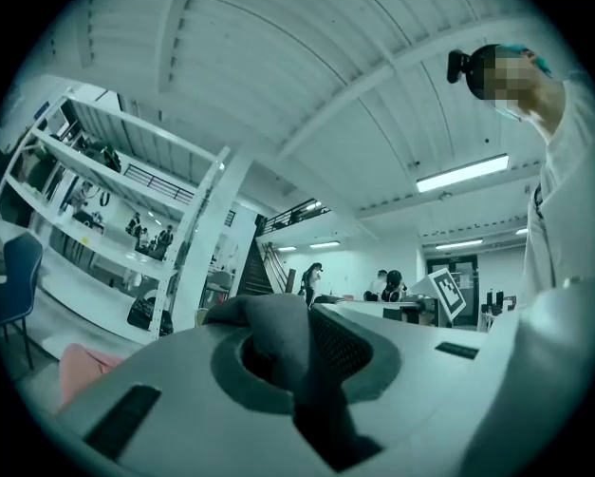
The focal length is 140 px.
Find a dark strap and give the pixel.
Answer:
(281, 339)

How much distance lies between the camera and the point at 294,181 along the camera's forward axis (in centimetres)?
208.4

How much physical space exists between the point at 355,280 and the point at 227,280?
10.425ft

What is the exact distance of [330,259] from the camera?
4570mm

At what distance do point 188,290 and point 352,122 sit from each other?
237.7cm

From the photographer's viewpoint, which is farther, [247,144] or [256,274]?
[256,274]

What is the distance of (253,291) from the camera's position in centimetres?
381.7

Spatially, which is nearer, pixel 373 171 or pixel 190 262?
pixel 190 262

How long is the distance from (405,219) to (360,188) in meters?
1.51

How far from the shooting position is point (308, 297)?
328.7cm

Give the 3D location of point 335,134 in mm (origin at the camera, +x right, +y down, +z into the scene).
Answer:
(464, -1283, 1493)

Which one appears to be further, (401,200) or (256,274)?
(256,274)

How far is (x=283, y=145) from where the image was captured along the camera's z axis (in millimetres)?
1831

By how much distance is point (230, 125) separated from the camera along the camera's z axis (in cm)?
145.8

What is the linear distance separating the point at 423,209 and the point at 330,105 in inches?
102.19

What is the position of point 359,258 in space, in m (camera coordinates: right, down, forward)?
(1.741, 0.586, 3.845)

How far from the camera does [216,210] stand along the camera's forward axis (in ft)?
4.29

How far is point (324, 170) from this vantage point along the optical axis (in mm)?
2129
